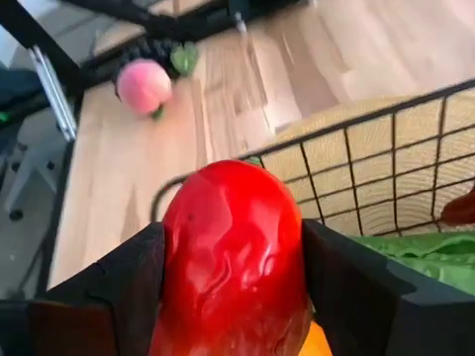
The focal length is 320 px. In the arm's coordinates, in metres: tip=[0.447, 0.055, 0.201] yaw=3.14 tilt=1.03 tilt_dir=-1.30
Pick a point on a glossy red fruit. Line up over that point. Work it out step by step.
Glossy red fruit: at (236, 252)
Going straight down, the gripper lands at: (236, 232)
Error right in the picture ≈ 0.005 m
Error up in the picture ≈ -0.014 m
Picture right, in the arm's axes = (cos(yaw), sin(yaw)) = (cos(3.14), sin(3.14)) = (-1.000, 0.002)
Picture up, in the arm's axes = (-sin(yaw), cos(yaw)) = (-0.002, -1.000)
Move = error right * picture right + error up * picture up = 0.005 * (-1.000, 0.002) + (-0.014) * (-0.002, -1.000) = (-0.005, 0.014) m
Goal = tip + move = (0.447, 0.055) + (-0.005, 0.014) = (0.442, 0.069) m
Length of the move = sqrt((-0.005)^2 + 0.014^2) = 0.015 m
Lined up before the move (within 0.02 m)? 0.015 < 0.02, so yes
